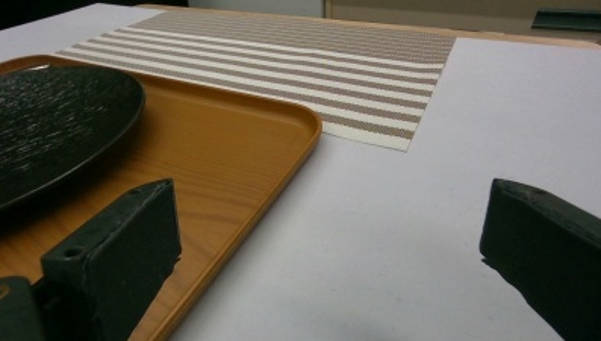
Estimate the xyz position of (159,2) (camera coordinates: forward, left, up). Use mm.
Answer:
(1408, 610, 729)

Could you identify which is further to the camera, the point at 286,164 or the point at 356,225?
the point at 286,164

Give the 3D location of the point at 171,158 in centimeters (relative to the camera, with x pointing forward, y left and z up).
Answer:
(22.1, 8.7, 0.8)

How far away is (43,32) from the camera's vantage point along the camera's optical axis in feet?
1.606

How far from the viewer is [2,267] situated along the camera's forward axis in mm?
158

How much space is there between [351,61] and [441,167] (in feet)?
0.579

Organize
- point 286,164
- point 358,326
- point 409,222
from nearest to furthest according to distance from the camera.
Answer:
1. point 358,326
2. point 409,222
3. point 286,164

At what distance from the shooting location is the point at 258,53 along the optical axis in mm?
370

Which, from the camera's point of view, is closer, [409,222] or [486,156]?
[409,222]

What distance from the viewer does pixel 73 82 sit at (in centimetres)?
28.1

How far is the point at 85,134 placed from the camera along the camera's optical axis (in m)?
0.232

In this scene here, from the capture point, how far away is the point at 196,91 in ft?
0.935

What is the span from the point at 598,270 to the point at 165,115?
0.885ft

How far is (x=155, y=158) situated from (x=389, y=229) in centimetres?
15.8

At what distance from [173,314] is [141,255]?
0.220ft

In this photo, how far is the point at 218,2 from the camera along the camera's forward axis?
5.293 feet

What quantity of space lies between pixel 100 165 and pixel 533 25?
147.0 centimetres

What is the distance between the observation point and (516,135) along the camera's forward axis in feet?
0.750

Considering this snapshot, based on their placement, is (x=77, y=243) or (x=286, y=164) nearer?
(x=77, y=243)

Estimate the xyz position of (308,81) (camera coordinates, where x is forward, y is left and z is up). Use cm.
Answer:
(30.9, -0.7, 8.4)

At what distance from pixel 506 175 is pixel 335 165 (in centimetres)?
10.3

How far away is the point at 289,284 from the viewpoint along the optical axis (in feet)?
0.490

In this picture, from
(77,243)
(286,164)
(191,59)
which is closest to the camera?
(77,243)
